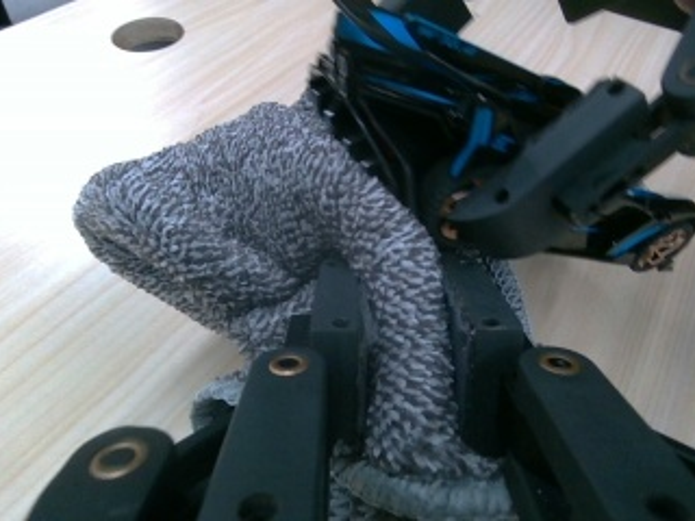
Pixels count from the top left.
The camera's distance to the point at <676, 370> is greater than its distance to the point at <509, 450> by 0.11m.
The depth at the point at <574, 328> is 0.20m.
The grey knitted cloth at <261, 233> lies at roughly 0.11m from the camera.
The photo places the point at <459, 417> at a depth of 0.08m.
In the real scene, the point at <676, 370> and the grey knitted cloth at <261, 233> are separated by 0.18m, point to point.
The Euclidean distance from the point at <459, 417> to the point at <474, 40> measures 0.33m.
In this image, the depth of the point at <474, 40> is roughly 0.35m.
